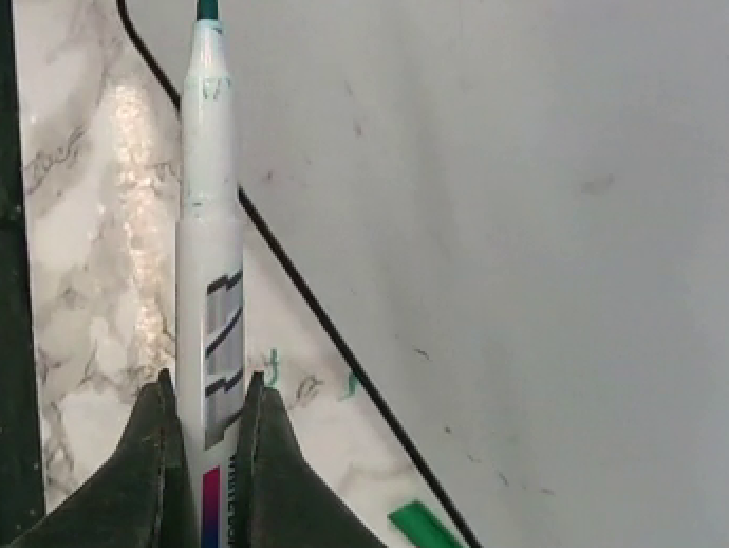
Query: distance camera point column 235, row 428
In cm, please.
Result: It's about 11.6 cm away.
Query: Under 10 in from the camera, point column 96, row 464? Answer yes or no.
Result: No.
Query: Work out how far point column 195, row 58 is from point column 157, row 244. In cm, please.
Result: Best guess: 26.4 cm.
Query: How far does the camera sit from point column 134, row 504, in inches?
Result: Close to 3.4 in.
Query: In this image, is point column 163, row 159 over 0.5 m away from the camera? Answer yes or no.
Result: No.
